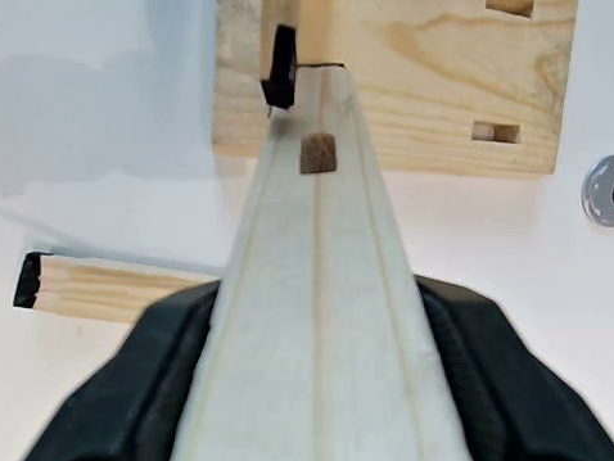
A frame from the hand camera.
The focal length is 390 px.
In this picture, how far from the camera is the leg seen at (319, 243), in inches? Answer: About 3.1in
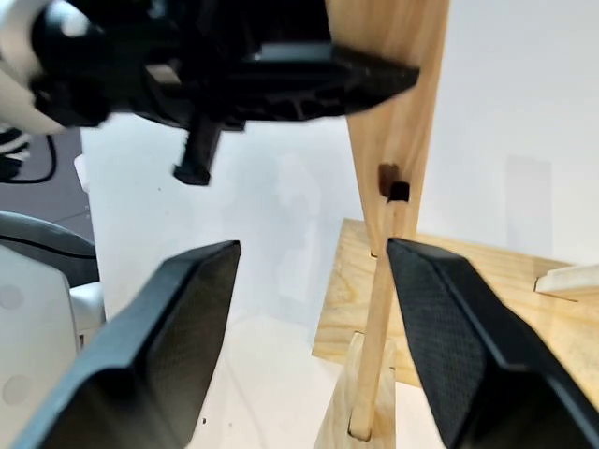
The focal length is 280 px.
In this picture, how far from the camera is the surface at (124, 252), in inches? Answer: About 12.5in
